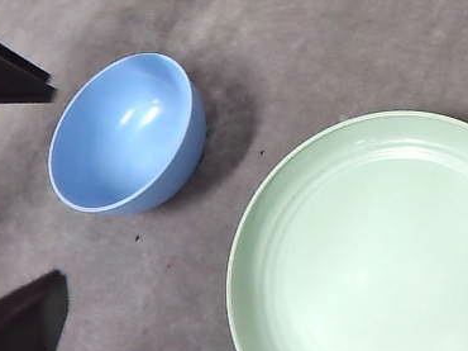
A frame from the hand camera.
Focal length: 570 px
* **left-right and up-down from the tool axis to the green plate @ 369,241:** right: 5.8 cm, down: 11.2 cm
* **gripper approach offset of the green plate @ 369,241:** 21.1 cm
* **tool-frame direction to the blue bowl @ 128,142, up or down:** down
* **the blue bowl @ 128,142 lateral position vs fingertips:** left: 12.8 cm
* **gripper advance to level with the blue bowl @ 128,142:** 35.6 cm
